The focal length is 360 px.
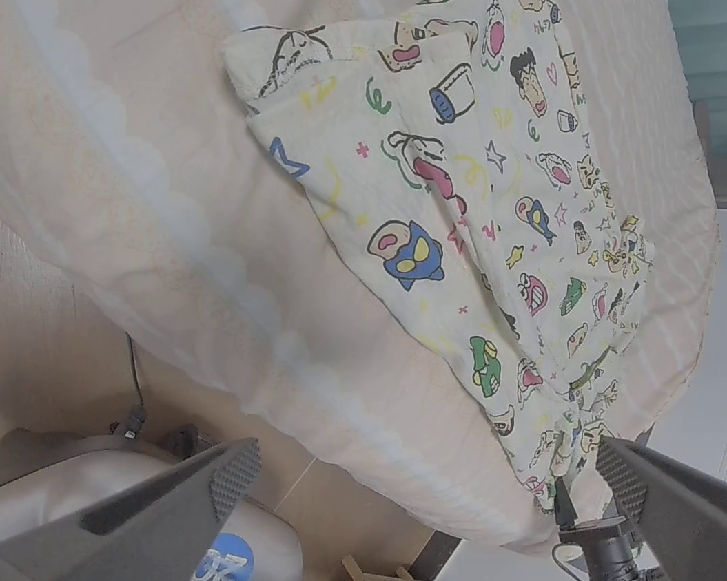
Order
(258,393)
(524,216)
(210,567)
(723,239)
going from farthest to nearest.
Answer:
(723,239), (210,567), (524,216), (258,393)

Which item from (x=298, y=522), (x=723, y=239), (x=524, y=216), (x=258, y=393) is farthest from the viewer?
(x=723, y=239)

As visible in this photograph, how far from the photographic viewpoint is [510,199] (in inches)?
9.98

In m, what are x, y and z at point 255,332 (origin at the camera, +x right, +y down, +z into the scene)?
(-0.055, 0.021, 0.179)

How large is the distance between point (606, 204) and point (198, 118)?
0.430 m

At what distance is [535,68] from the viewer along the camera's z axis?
26.0 cm

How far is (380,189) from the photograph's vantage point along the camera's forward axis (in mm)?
176

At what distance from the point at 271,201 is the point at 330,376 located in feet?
0.335

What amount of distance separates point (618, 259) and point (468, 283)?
1.026ft

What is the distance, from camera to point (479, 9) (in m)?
0.202

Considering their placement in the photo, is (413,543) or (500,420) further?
(413,543)

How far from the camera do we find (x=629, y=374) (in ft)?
1.768

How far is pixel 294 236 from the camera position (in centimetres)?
17.3

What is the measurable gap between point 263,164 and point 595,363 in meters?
0.452

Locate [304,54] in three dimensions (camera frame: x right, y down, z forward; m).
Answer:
(-0.027, -0.097, 0.132)

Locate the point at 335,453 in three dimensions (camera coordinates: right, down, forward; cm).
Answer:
(-2.3, 11.7, 24.8)

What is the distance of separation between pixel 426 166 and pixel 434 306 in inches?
3.49

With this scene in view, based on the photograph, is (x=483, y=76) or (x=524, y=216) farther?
(x=524, y=216)

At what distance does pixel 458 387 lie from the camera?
0.857 ft

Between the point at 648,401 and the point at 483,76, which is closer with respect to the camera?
the point at 483,76

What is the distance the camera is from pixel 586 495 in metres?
0.511

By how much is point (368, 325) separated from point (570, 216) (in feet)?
0.824

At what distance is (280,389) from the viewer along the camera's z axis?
20.0 cm
